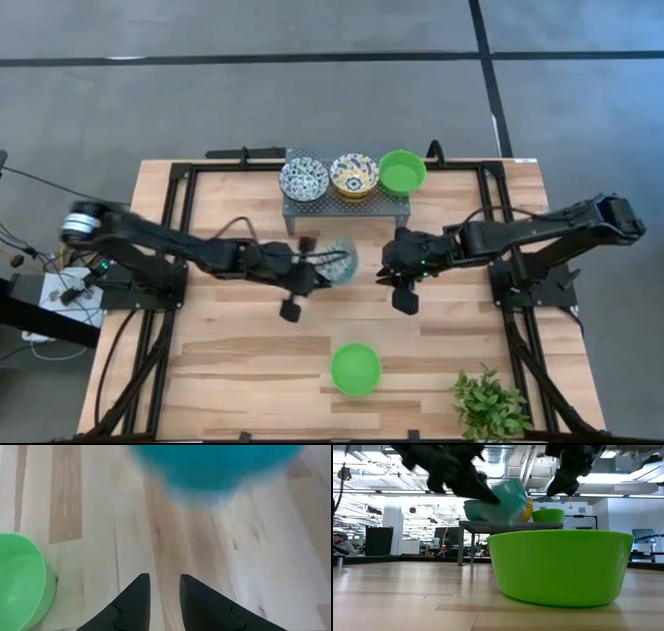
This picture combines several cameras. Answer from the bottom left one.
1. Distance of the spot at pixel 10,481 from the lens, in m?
0.334 metres
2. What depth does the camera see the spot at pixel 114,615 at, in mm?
65 millimetres
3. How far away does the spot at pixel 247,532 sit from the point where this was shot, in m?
0.284 metres
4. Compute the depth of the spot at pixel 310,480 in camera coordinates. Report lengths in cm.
30.6 centimetres
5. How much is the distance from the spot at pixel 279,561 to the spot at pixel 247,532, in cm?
4.6 centimetres
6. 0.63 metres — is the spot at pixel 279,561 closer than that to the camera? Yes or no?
Yes
